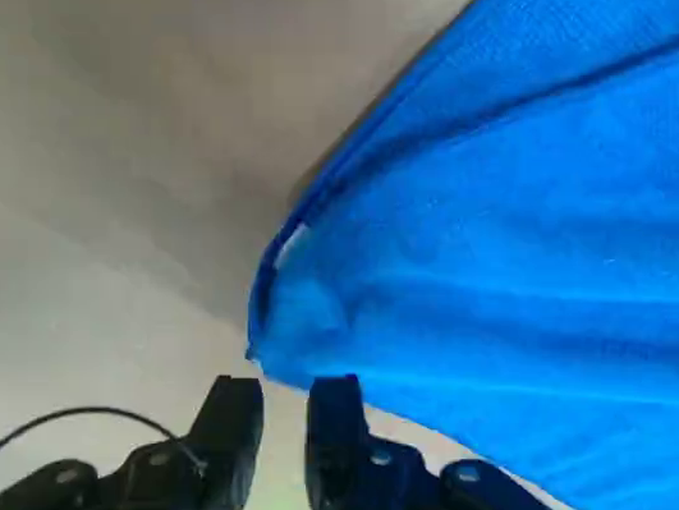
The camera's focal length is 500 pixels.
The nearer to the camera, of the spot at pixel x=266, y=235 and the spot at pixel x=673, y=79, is the spot at pixel x=673, y=79.
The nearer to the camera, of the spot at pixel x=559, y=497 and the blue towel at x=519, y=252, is the blue towel at x=519, y=252.
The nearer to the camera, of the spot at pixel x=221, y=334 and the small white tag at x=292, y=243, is the small white tag at x=292, y=243.
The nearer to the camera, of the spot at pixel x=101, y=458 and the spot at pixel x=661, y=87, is the spot at pixel x=661, y=87.
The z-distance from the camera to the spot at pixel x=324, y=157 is 17.0 centimetres.
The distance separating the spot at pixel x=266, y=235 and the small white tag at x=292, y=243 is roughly 1.3 centimetres.
